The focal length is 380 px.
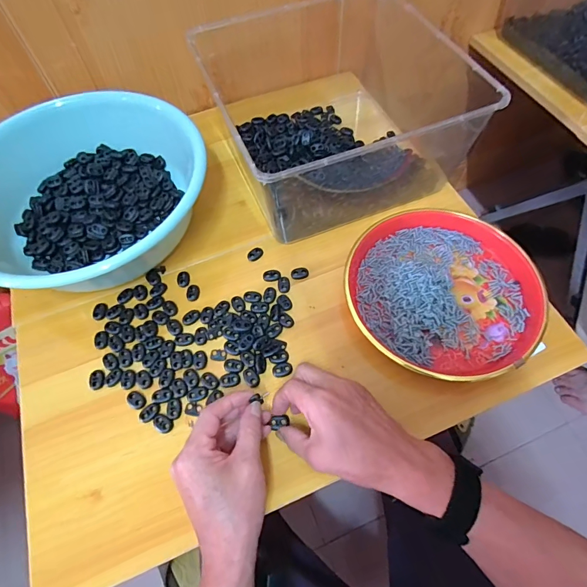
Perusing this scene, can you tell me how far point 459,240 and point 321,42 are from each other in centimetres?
38.5

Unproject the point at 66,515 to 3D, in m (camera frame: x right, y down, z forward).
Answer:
(-0.209, 0.204, 0.350)

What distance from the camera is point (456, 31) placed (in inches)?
26.30

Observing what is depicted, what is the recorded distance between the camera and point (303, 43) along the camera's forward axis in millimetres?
590

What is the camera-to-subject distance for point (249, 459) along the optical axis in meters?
0.323

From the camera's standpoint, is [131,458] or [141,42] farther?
[141,42]

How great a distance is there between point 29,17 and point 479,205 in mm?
1067

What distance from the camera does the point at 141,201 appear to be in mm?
508

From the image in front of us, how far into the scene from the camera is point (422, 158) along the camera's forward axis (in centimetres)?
55.3

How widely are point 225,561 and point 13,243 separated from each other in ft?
1.423

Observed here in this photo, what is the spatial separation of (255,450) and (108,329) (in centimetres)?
23.0

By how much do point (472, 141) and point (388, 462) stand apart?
950 millimetres

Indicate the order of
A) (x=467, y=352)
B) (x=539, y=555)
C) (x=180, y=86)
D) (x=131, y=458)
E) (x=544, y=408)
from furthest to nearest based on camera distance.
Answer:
(x=544, y=408) → (x=180, y=86) → (x=467, y=352) → (x=131, y=458) → (x=539, y=555)

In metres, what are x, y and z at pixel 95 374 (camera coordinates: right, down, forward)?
(-0.216, 0.089, 0.415)

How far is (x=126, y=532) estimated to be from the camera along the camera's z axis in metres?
0.346

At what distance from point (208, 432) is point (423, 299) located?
272mm

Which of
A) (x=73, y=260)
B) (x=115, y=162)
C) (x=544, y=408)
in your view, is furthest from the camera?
(x=544, y=408)

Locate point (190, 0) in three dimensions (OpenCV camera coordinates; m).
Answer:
(-0.132, -0.376, 0.489)

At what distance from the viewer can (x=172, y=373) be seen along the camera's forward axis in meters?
0.416

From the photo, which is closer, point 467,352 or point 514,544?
point 514,544

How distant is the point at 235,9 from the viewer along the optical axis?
20.13 inches

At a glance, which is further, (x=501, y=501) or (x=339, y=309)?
(x=339, y=309)

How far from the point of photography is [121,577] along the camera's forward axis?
333 millimetres
